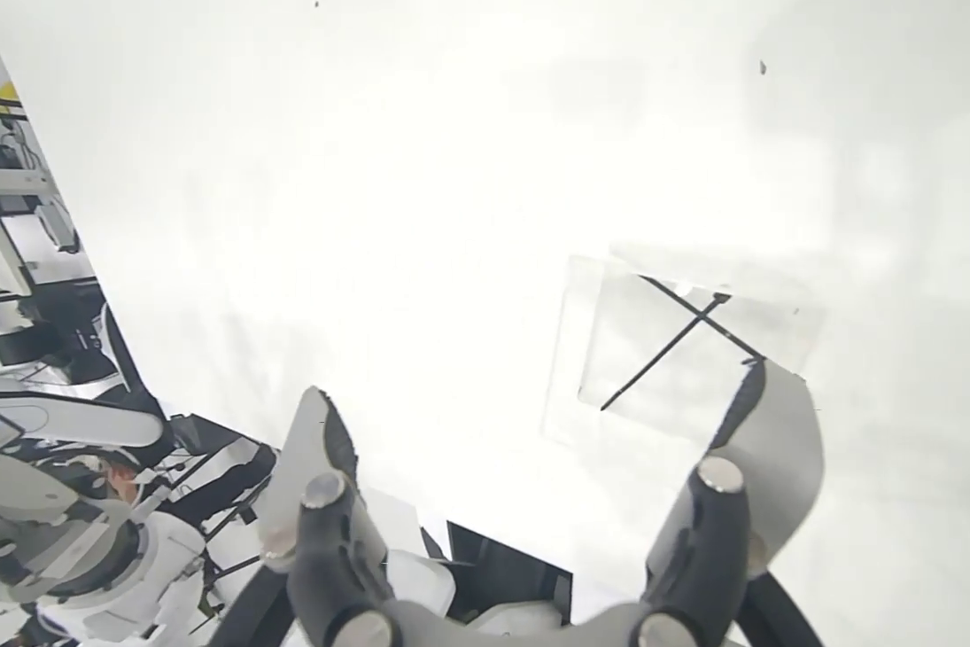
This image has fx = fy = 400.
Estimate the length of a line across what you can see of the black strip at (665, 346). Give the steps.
Physical size ≈ 8.2 cm
Edges: (602, 404), (725, 293)
Size in pixels = √((725 - 602)² + (404 - 293)²) = 166 px
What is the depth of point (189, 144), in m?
0.33
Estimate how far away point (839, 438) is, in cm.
17.0
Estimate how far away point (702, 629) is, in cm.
6.1
